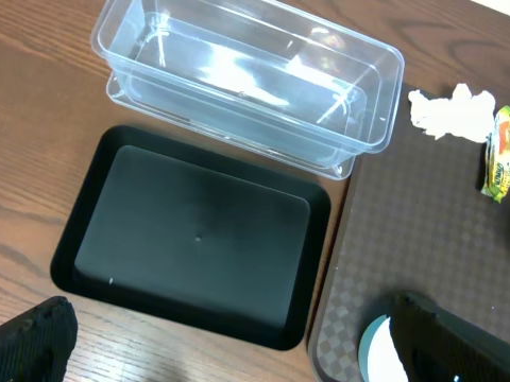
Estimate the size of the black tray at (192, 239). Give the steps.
True size ≈ 28.2 cm
Opposite edges: (75, 202), (316, 270)
Size in the image = √((316 - 75)² + (270 - 202)²) = 250 px
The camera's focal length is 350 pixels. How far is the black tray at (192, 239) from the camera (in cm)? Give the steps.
Distance from the camera = focal length × true size / size in the image = 350 × 28.2 / 250 = 39.5 cm
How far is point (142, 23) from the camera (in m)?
0.43
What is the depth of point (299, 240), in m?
0.42
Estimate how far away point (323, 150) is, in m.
0.40
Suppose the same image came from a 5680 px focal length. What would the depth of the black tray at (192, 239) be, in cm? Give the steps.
Distance from the camera = focal length × true size / size in the image = 5680 × 28.2 / 250 = 640.7 cm
